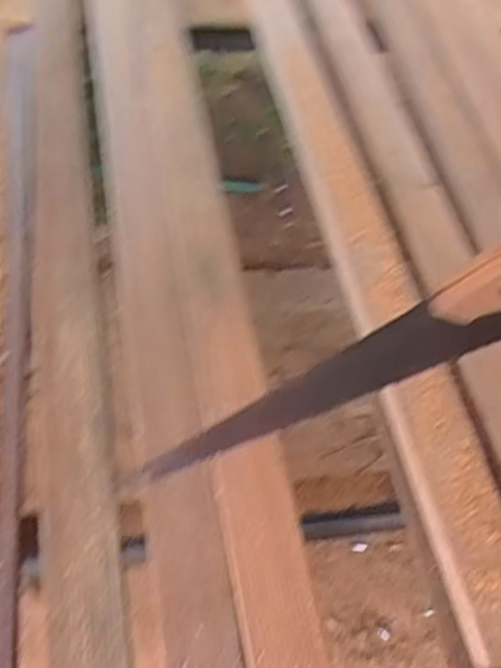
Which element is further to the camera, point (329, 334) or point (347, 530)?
point (329, 334)

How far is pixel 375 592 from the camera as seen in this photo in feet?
5.031

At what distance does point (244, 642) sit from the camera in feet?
1.859

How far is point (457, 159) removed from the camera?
41.94 inches

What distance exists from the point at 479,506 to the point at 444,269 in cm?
35.8

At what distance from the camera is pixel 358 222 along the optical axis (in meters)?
0.925

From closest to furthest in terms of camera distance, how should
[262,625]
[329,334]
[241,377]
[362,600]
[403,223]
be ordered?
[262,625] < [241,377] < [403,223] < [362,600] < [329,334]

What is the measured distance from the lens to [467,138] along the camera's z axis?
1.095 meters

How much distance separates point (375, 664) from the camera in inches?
56.09

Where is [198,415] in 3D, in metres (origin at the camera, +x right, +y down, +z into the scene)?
(-0.054, 0.089, 0.743)

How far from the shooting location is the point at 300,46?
1.230 m

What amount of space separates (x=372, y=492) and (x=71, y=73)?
0.791 meters

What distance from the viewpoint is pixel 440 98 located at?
1.117m

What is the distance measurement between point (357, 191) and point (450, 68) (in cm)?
35.4

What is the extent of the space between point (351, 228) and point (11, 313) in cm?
43.3

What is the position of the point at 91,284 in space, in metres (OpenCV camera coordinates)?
(-0.179, -0.052, 0.844)

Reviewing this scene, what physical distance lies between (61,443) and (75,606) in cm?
17.5

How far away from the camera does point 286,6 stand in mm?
1330

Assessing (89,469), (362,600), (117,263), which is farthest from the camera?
(362,600)

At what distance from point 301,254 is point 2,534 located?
1727mm

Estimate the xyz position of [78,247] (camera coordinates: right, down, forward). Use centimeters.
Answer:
(-20.1, -9.7, 88.5)

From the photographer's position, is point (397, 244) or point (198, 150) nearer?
point (397, 244)
